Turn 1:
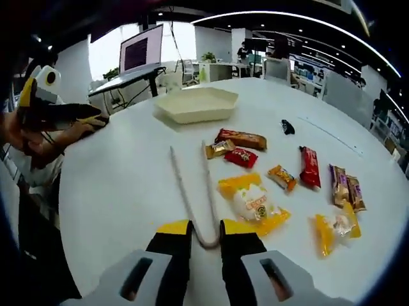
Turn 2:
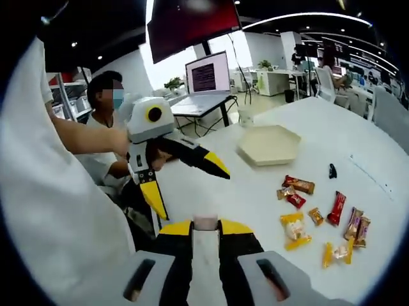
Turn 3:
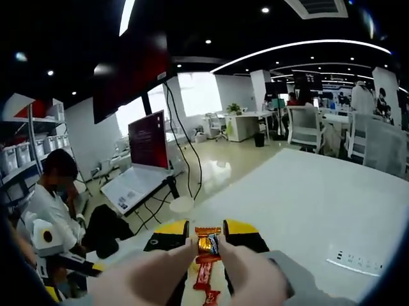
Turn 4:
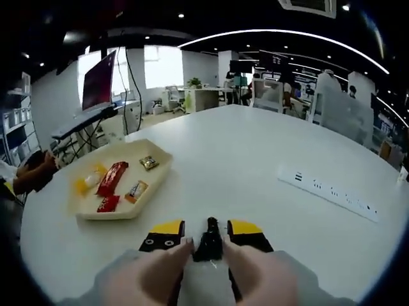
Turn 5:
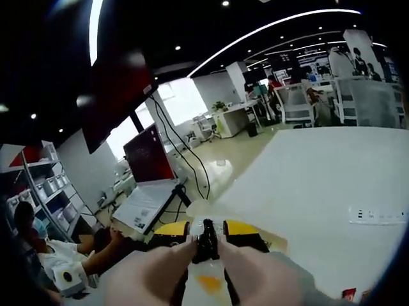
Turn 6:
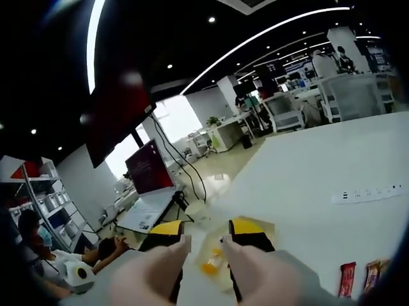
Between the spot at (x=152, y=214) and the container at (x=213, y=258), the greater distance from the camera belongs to the spot at (x=152, y=214).
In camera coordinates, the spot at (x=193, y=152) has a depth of 485 cm.
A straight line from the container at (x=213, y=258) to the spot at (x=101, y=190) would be 422 cm long.
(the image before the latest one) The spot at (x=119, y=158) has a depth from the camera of 345 cm.
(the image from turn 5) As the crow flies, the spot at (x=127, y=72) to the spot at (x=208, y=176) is 219 cm.
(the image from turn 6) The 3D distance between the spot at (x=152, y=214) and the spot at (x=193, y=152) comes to 442 cm.
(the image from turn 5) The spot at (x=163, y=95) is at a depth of 430 cm.
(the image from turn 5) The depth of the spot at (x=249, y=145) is 278 cm.
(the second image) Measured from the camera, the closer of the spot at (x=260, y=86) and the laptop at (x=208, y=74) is the laptop at (x=208, y=74).
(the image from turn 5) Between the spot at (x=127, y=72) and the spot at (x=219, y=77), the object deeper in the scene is the spot at (x=219, y=77).
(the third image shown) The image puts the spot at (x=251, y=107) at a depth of 603 cm.
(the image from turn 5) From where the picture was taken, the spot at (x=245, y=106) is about 323 cm away.
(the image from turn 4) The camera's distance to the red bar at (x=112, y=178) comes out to 18 cm.
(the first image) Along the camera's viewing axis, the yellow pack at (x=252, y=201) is 12 cm out.
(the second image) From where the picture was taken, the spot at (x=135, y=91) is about 332 cm away.
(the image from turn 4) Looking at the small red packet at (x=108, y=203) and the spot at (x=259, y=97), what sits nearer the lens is the small red packet at (x=108, y=203).
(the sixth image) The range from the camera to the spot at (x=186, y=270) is 27 cm.
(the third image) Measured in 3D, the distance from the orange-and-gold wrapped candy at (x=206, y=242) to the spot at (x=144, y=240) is 36 cm.
